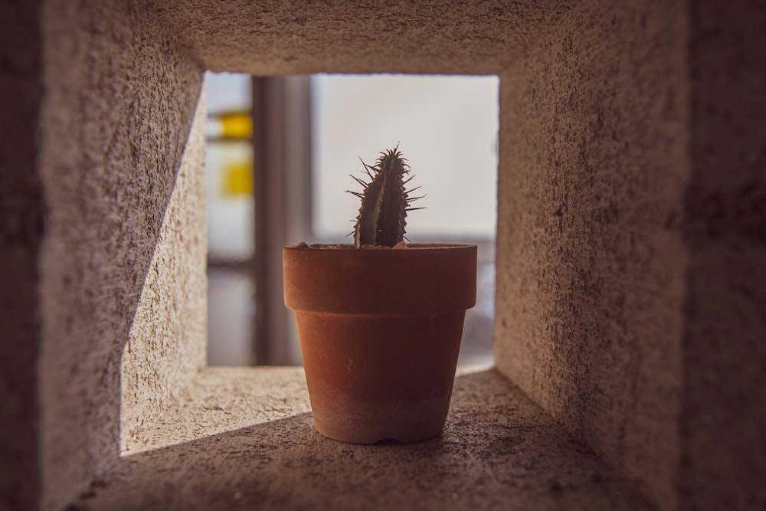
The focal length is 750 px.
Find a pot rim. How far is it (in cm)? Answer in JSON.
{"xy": [381, 279], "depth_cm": 31.4}
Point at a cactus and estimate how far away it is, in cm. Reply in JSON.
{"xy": [384, 201], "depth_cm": 33.7}
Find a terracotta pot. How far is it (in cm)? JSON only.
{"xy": [379, 335], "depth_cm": 31.8}
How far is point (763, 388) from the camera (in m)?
0.27
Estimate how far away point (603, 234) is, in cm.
30.8
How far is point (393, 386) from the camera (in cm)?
32.2
